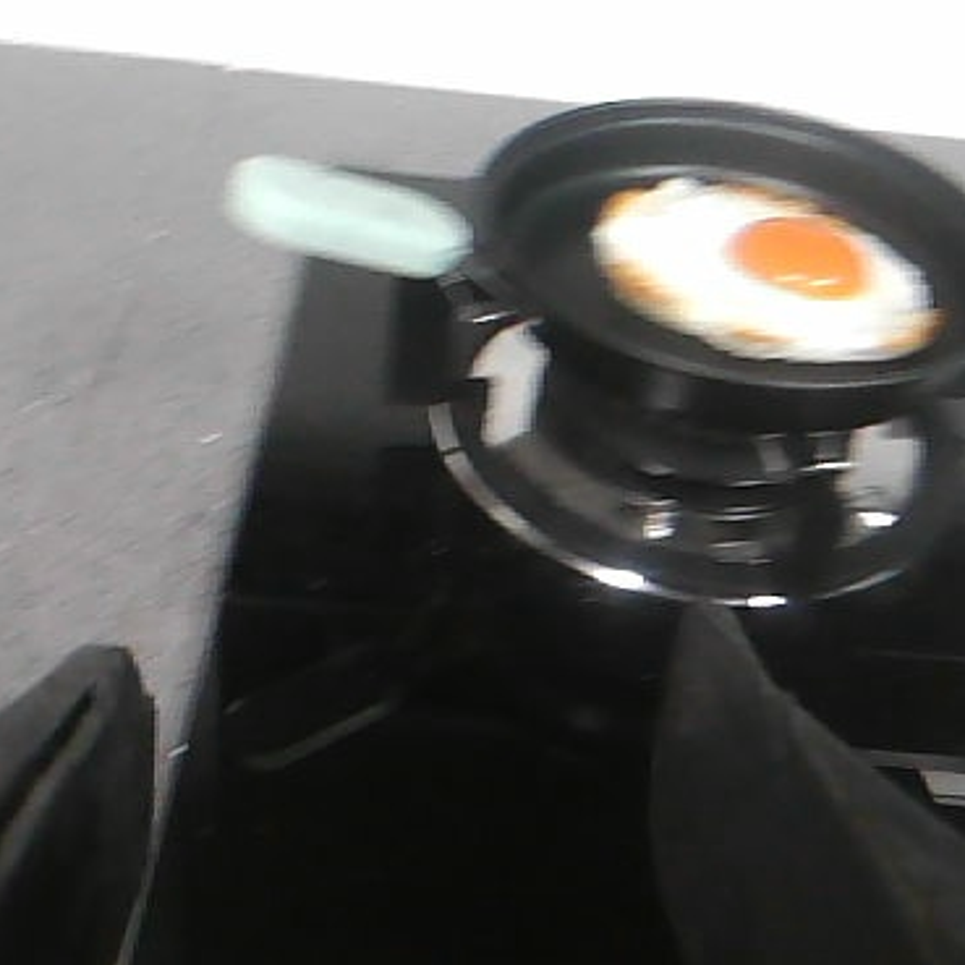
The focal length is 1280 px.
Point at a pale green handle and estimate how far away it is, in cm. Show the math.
Pixel: (338, 213)
Endpoints: (227, 188), (468, 248)
Apparent size = sqrt((468 - 227)^2 + (248 - 188)^2) = 248 px
Physical size ≈ 6.5 cm
Distance from the camera = focal length * physical size / apparent size = 1280 * 6.5 / 248 = 33.5 cm
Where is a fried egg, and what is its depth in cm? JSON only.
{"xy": [770, 268], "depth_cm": 39.6}
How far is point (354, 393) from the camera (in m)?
0.452
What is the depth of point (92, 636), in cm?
36.1
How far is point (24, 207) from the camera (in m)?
0.538
